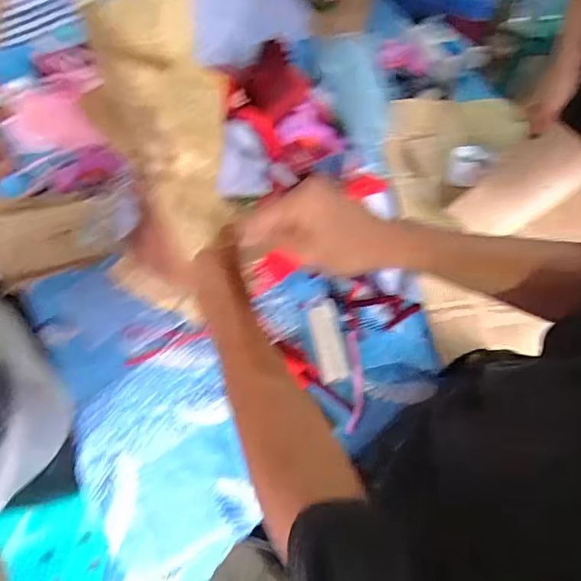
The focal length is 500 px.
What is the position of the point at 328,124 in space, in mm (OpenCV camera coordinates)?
(65, -283, 850)

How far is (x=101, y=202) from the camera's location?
0.723 m

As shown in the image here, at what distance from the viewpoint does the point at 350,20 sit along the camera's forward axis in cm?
107.2

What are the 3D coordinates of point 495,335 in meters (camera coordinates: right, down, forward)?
(0.296, 0.066, 0.720)

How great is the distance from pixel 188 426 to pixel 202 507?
10.5 centimetres

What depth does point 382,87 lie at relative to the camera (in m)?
0.902

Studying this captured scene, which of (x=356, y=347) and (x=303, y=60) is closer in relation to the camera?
(x=356, y=347)

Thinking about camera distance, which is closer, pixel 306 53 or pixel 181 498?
pixel 181 498

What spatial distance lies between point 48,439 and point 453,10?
1.480 metres

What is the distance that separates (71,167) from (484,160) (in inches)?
28.21

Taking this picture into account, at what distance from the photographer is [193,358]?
0.718 m

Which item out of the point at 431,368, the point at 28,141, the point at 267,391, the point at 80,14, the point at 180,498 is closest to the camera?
the point at 267,391

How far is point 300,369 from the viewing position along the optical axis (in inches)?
27.87

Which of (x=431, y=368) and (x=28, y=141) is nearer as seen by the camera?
(x=431, y=368)

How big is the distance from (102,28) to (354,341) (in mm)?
513

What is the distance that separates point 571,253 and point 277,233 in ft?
0.778

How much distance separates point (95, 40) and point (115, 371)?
45.5 cm

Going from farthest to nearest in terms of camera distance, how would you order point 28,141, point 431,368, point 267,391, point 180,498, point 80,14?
point 80,14
point 28,141
point 431,368
point 180,498
point 267,391

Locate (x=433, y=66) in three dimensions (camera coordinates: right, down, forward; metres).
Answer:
(0.263, -0.411, 0.915)

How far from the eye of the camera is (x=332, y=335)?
73.6 cm

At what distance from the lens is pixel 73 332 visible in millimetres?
733

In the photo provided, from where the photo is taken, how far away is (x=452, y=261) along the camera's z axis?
1.297ft

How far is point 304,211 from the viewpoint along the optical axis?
0.378 meters
